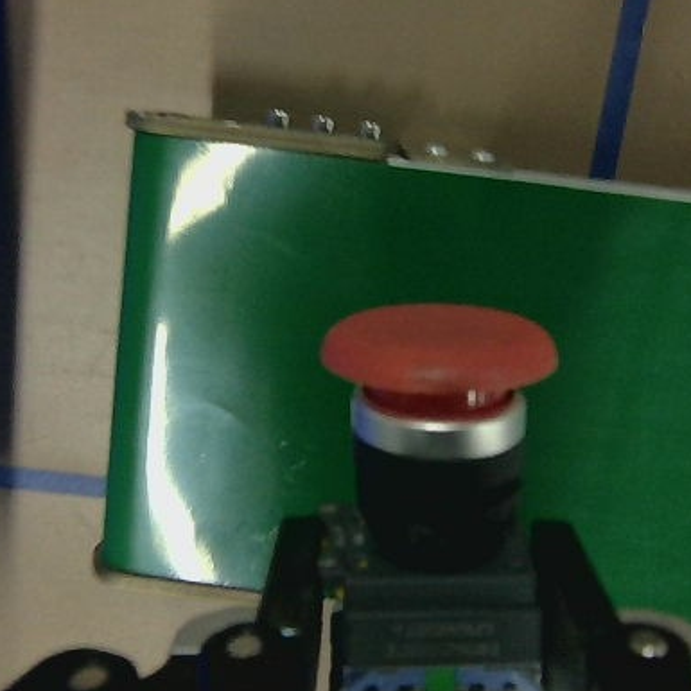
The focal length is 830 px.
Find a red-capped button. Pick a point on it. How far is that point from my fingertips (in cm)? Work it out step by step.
Where the fingertips would meet: at (437, 567), depth: about 16.0 cm
Red-capped button: at (401, 347), depth: about 13.8 cm
Forward = object depth - fingertip depth = 13.8 - 16.0 = -2.2 cm
Right of the fingertips: about -0.8 cm
Down from the fingertips: about -4.5 cm
Total distance = sqrt(forward^2 + right^2 + down^2) = sqrt((-2.2)^2 + (-0.8)^2 + (-4.5)^2) = 5.1 cm
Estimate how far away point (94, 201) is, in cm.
32.8
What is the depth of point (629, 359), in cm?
27.2
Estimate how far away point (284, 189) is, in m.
0.260
